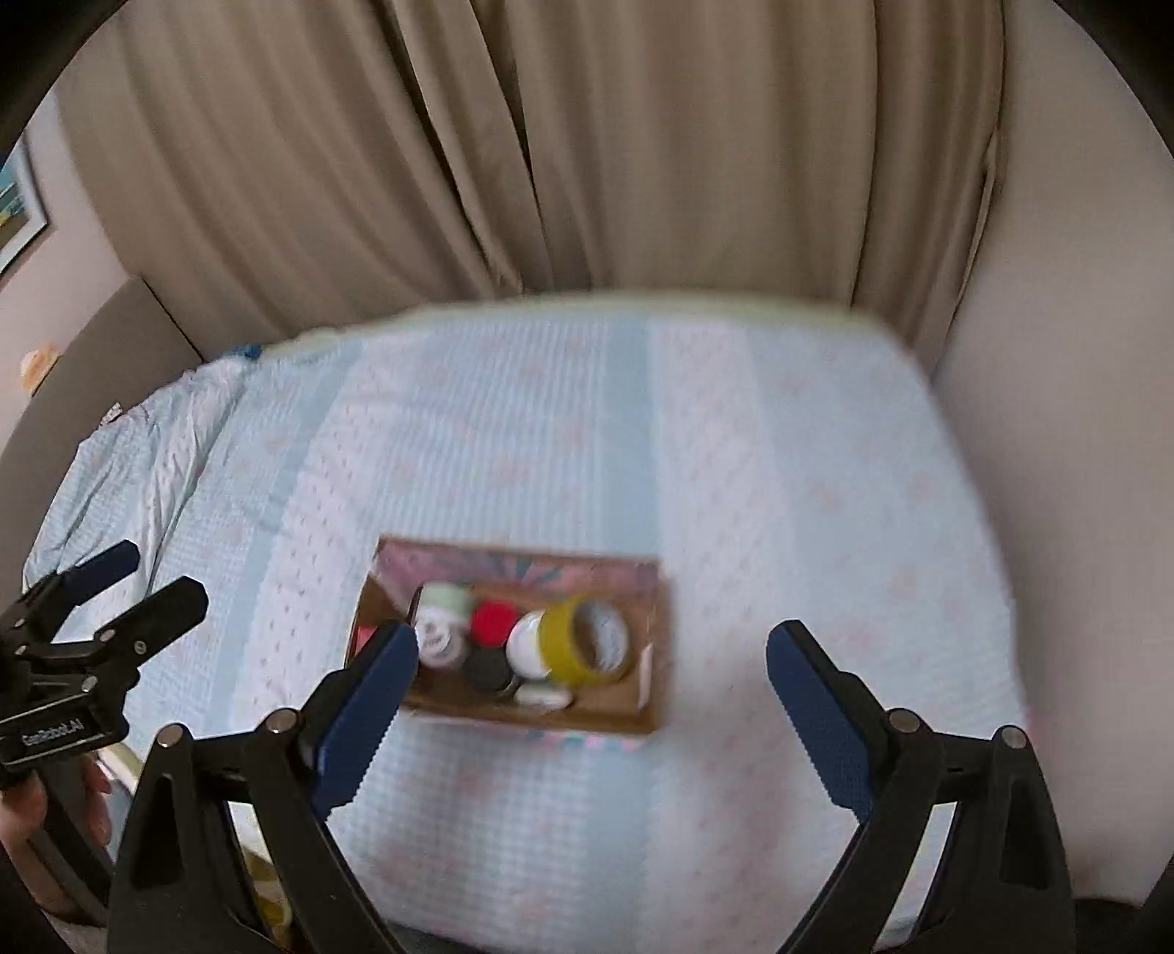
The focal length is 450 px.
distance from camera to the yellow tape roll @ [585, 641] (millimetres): 407
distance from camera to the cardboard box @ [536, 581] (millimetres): 470
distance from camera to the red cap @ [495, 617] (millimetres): 454
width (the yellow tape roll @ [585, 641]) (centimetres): 8.4
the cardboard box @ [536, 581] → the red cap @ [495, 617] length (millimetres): 58
